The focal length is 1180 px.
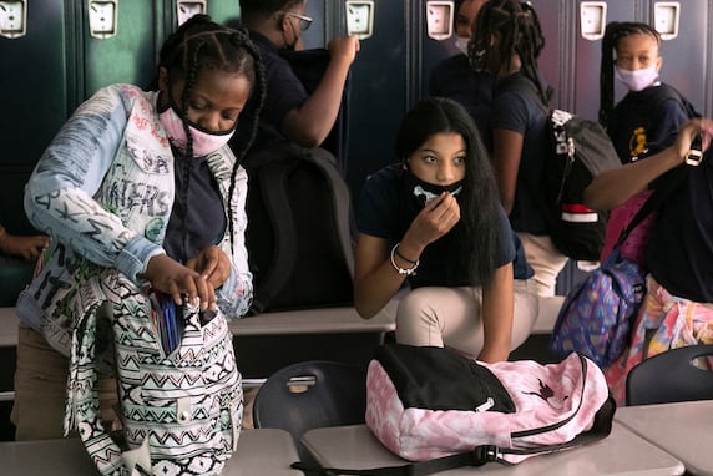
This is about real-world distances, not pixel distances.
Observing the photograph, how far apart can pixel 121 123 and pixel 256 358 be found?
1.17 meters

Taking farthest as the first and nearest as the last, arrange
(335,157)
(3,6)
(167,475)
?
(3,6), (335,157), (167,475)

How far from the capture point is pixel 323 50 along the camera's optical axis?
12.0ft

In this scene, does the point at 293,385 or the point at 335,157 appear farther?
the point at 335,157

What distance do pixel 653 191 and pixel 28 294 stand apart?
1.60 m

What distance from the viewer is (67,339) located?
224 cm

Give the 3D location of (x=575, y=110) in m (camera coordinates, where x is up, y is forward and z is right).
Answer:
(0.59, 5.41, 1.00)

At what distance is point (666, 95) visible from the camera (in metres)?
4.58

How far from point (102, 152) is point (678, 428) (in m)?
1.30

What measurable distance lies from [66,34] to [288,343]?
2143 millimetres

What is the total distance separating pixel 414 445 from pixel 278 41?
1836 millimetres

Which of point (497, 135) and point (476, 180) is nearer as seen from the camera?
point (476, 180)

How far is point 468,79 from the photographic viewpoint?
4435mm

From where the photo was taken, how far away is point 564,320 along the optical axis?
3.12 metres

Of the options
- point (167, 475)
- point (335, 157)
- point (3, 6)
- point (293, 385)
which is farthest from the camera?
point (3, 6)

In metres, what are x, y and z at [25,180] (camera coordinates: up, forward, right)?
(0.24, 4.84, -1.36)

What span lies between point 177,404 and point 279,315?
134cm

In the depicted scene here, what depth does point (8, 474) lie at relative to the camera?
2127 mm

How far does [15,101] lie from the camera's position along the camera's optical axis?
4775 mm

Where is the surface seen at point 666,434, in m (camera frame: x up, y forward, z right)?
(-0.40, 2.42, 0.64)

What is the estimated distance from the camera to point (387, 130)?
519 cm

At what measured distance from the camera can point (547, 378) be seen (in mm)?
2448

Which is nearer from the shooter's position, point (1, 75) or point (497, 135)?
point (497, 135)
